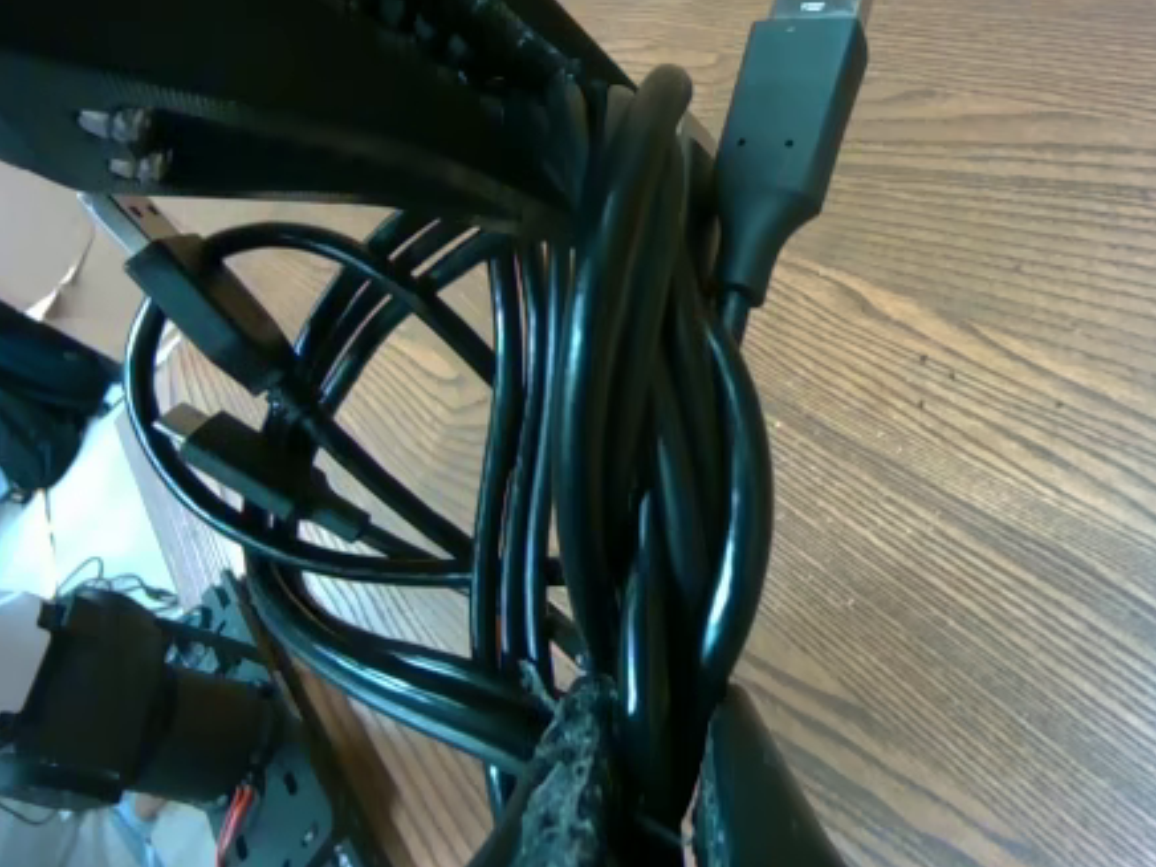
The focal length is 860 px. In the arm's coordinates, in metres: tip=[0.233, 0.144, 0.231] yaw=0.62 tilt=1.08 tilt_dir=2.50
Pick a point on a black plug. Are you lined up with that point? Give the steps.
Black plug: pixel (807, 51)
Spot straight below the gripper: (683, 725)
Error right in the picture ≈ 0.029 m
Error up in the picture ≈ 0.070 m
Picture right, in the arm's axes = (cos(yaw), sin(yaw)) = (cos(0.62), sin(0.62)) = (0.814, 0.581)
Picture up, in the arm's axes = (-sin(yaw), cos(yaw)) = (-0.581, 0.814)
Move = error right · picture right + error up · picture up = 0.029 · (0.814, 0.581) + 0.070 · (-0.581, 0.814) = (-0.017, 0.074) m
Goal = tip + move = (0.233, 0.144) + (-0.017, 0.074) = (0.216, 0.218) m
Distance to move = √((-0.017)² + 0.074²) = 0.076 m
Lined up (within 0.02 m)? 0.076 ≥ 0.02, so no
